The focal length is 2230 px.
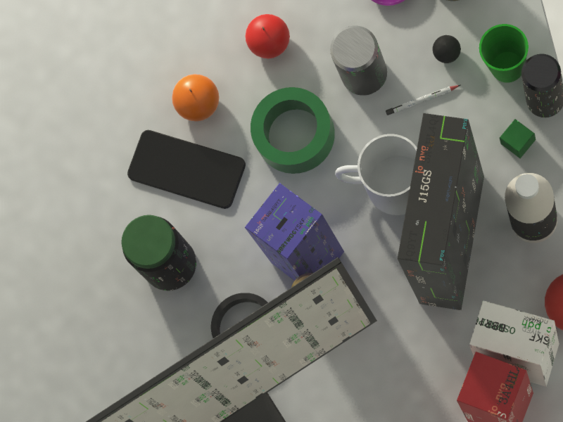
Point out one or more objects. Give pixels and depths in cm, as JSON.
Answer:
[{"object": "block", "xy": [517, 138], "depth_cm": 307.1}]

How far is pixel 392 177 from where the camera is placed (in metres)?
3.12

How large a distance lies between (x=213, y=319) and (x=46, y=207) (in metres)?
0.31

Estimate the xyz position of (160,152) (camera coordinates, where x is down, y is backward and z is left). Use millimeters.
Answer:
(-83, -3176, 172)

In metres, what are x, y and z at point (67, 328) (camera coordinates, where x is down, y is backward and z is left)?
(0.165, -3.144, 0.301)

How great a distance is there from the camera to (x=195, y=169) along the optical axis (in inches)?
124.47

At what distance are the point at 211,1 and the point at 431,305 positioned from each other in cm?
55.6

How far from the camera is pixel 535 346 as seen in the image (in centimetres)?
286.3

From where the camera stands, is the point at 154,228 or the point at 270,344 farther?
the point at 154,228

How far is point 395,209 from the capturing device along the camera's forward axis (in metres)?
3.08

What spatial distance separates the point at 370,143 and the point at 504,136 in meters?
0.19

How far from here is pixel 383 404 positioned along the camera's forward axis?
3047 mm

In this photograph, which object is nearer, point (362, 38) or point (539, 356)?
point (539, 356)

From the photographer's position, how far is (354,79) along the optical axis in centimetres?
308.1

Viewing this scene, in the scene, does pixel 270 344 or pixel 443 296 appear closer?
pixel 270 344

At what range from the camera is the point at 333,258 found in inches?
121.34

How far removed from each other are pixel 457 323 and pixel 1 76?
0.76 m

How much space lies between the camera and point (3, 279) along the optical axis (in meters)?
3.18
